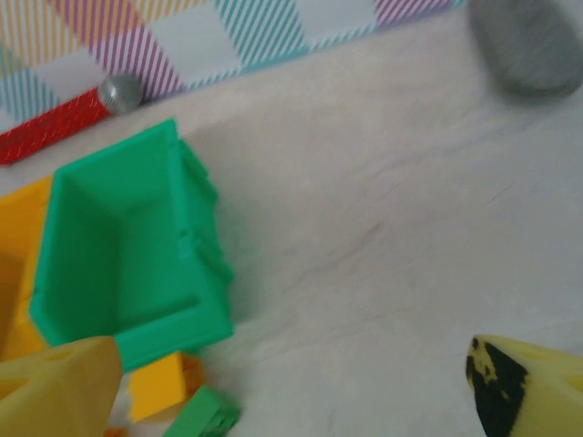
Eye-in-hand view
Of the two sideways gaps around the green bin at column 128, row 247, is the gap to the left border the larger one? Answer in JSON. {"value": "no"}
If the gripper is at the image centre, which way, left or right, must it move in the image to reach the orange lego at column 157, row 385? Answer in JSON. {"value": "left"}
